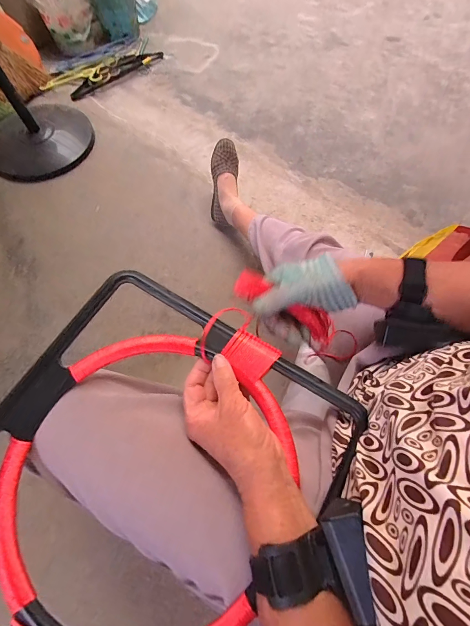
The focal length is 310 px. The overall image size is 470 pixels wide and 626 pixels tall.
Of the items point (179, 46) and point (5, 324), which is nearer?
point (5, 324)

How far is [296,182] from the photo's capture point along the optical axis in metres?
1.110

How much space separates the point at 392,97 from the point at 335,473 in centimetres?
146.3

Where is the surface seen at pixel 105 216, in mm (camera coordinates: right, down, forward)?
(-430, -325, 1026)

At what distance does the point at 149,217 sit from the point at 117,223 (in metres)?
0.109

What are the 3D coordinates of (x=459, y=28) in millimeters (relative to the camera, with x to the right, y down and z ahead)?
(967, -1230, 1284)

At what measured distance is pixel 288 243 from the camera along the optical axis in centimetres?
64.7

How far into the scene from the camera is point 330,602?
0.240 metres

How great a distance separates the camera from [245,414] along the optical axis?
0.947ft

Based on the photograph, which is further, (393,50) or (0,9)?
(393,50)

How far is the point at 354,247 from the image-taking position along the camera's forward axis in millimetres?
984

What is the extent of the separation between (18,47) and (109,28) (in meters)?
0.449

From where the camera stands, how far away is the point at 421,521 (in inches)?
7.73

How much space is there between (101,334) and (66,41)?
1.348 m

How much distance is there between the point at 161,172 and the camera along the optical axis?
107.3cm

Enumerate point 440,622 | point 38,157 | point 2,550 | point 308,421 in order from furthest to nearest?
1. point 38,157
2. point 308,421
3. point 2,550
4. point 440,622

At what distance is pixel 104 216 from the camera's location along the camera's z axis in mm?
1026

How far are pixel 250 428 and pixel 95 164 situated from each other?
1102 mm

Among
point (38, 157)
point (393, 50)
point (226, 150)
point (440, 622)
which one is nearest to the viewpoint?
point (440, 622)

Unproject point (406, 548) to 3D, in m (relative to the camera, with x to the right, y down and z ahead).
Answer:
(0.106, 0.145, 0.200)

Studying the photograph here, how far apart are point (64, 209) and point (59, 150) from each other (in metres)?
0.627

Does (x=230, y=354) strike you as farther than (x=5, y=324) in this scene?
No

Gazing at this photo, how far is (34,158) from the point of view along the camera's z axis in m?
1.029
